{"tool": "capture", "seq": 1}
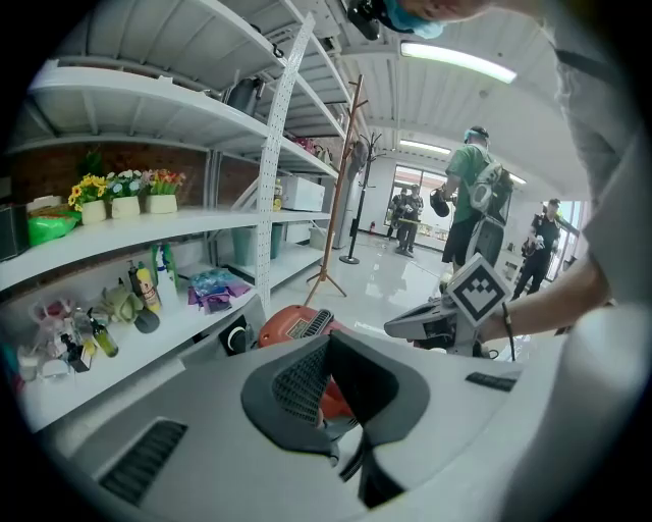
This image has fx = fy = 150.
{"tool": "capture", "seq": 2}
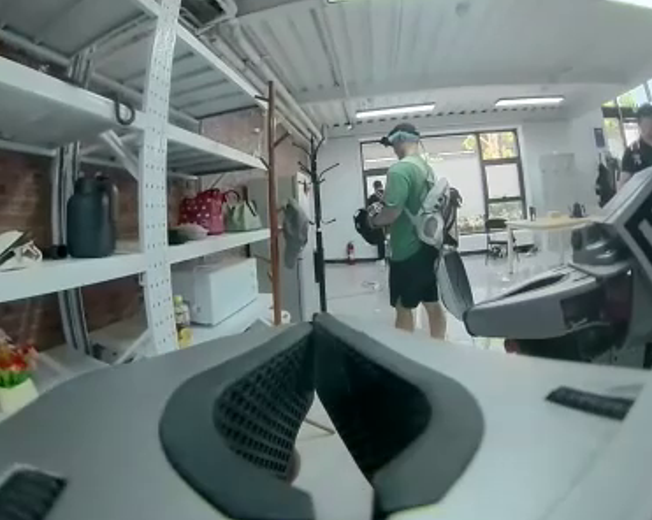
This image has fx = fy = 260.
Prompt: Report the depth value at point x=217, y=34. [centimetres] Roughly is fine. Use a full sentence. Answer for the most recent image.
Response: The distance from the camera to point x=217, y=34 is 138 cm.

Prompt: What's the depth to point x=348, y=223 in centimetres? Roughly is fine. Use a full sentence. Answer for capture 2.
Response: The distance from the camera to point x=348, y=223 is 518 cm.

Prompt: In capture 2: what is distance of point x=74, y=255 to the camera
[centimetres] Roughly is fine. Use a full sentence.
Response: Point x=74, y=255 has a depth from the camera of 53 cm.

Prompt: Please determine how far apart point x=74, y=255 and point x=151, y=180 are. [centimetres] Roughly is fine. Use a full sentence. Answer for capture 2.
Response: The vector from point x=74, y=255 to point x=151, y=180 has a length of 31 cm.

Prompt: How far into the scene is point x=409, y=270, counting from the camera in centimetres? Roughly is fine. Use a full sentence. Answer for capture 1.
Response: Point x=409, y=270 is at a depth of 220 cm.

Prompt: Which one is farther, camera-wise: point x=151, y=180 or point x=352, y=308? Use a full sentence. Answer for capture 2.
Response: Between point x=151, y=180 and point x=352, y=308, the one lying at greater depth is point x=352, y=308.

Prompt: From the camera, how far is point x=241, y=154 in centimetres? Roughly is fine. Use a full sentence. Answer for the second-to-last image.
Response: From where the picture was taken, point x=241, y=154 is about 94 cm away.

